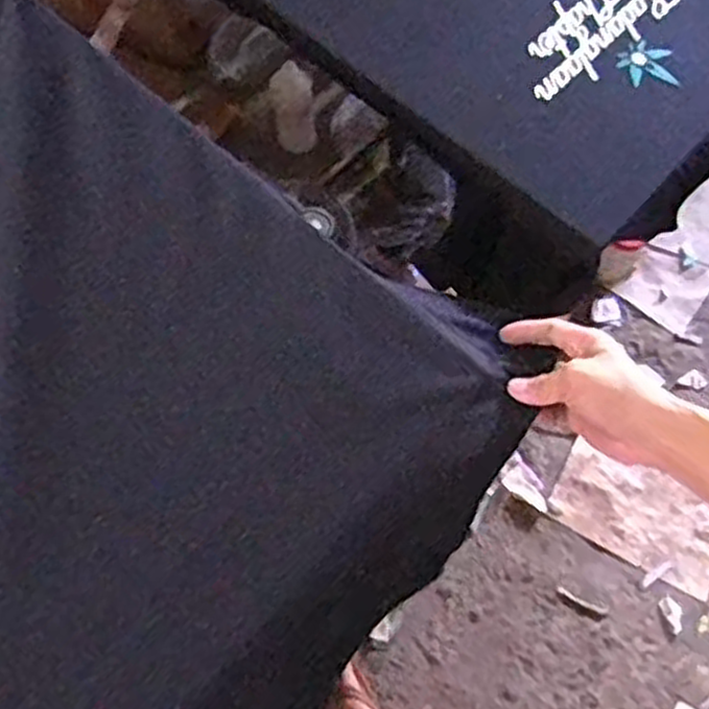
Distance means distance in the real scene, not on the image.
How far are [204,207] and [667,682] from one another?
1.163 meters

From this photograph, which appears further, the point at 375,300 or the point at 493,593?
the point at 493,593

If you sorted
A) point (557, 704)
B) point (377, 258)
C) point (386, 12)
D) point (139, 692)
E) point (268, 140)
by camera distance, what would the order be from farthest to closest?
point (268, 140) → point (377, 258) → point (557, 704) → point (386, 12) → point (139, 692)

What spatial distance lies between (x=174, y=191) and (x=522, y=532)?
1.020 meters

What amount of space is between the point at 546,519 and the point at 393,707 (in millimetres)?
397

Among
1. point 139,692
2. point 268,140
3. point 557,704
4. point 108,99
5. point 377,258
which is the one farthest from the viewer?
point 268,140

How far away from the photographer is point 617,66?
2.467ft

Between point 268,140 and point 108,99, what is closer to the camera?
point 108,99

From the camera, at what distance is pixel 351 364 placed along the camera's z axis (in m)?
0.673

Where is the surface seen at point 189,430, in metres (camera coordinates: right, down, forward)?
(-0.128, 0.057, 0.678)

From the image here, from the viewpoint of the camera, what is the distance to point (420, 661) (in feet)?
4.654

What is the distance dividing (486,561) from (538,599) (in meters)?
0.107

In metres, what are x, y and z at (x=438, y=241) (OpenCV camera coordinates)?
(0.160, -0.216, 1.546)

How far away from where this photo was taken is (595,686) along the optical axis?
55.22 inches

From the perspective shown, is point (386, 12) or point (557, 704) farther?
point (557, 704)

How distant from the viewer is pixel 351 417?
67.8 cm

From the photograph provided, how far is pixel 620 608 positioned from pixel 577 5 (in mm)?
1048

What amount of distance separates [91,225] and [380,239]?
3.064 ft

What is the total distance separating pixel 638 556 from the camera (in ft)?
4.853

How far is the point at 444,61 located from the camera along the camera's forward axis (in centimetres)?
81.7

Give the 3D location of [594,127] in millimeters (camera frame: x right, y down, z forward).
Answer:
(233, -219, 767)

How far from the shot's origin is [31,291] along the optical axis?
67.5cm

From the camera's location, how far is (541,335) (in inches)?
25.85
